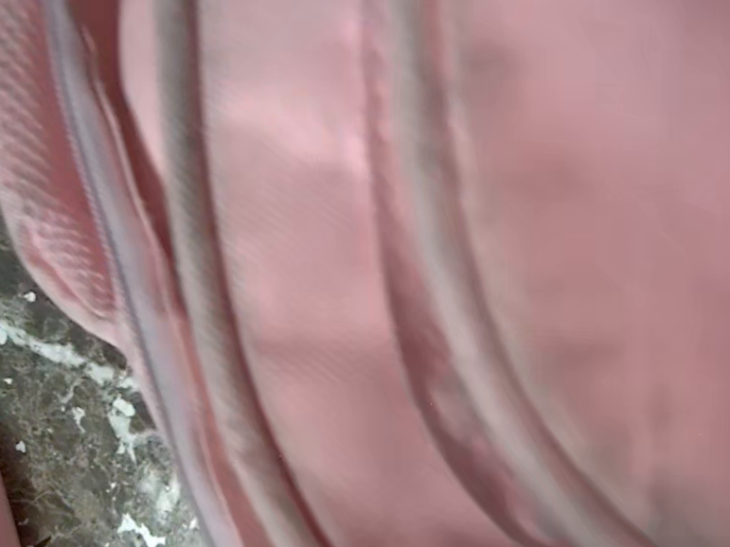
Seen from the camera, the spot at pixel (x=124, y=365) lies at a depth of 0.219 metres.
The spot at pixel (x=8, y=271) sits 0.239 metres from the camera.
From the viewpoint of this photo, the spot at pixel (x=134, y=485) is 0.212 metres away.
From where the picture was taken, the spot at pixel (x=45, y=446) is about 0.225 metres away.
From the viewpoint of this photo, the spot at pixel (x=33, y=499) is 0.224 metres away.
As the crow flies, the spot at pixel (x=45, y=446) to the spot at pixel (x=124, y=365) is 0.046 metres.
